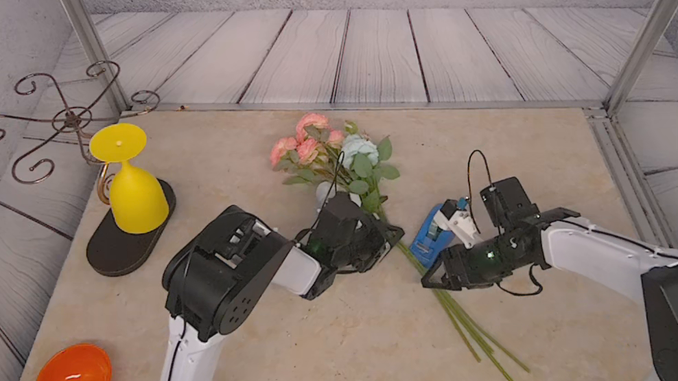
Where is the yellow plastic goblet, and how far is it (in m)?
(138, 204), 0.781 m
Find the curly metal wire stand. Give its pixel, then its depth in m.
(77, 119), 0.783 m
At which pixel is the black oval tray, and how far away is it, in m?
(97, 239), 0.992 m
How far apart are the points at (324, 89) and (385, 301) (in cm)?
53.1
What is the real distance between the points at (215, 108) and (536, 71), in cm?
77.1
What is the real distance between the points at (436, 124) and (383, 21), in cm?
27.2
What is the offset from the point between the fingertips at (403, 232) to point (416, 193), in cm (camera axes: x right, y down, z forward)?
3.7, -6.5, 8.6
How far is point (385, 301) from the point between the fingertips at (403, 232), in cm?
13.4
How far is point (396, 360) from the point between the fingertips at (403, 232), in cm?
23.1
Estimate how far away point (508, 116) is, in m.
1.226
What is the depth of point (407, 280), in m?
0.941
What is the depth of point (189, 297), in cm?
55.7
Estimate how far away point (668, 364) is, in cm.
48.9
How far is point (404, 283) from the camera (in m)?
0.940
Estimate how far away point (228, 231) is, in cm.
60.3
